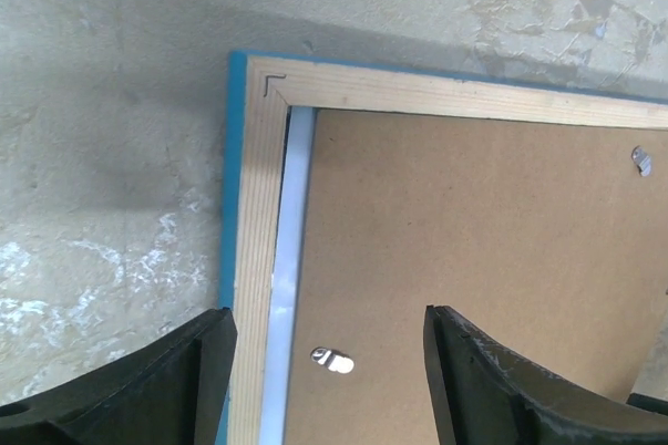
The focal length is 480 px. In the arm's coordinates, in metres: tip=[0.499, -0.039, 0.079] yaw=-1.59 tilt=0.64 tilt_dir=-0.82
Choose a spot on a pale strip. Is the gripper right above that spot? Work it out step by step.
Pale strip: at (288, 242)
Where the gripper would land: (272, 252)
Offset right in the image ≈ 0.007 m
Offset up in the image ≈ 0.003 m
Image right, in the arm's axes = (cos(yaw), sin(yaw)) = (cos(-1.59), sin(-1.59)) = (-0.019, -1.000)
Image up, in the arm's axes = (-sin(yaw), cos(yaw)) = (1.000, -0.019)
Move = offset right × image right + offset up × image up = 0.007 × (-0.019, -1.000) + 0.003 × (1.000, -0.019) = (0.003, -0.007) m
New position = tip + move = (0.499, -0.039) + (0.003, -0.007) = (0.502, -0.046) m
Length of the move = √(0.003² + (-0.007)²) = 0.008 m
Lined up (within 0.02 m)? 0.008 < 0.02, so yes
